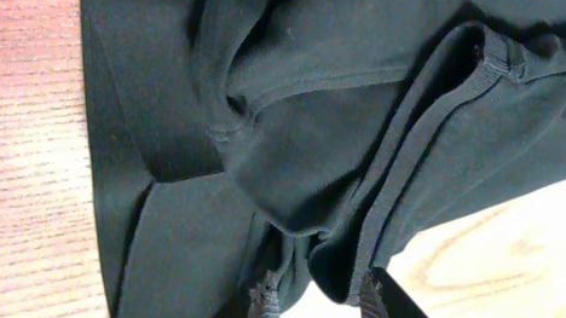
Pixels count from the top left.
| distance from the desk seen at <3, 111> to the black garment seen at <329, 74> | 13.7cm |
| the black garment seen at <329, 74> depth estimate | 18.6cm |
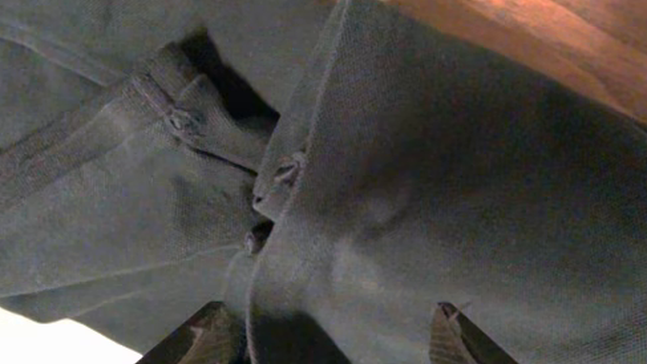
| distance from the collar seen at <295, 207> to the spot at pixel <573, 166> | 10.5cm |
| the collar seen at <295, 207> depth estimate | 14.5cm |
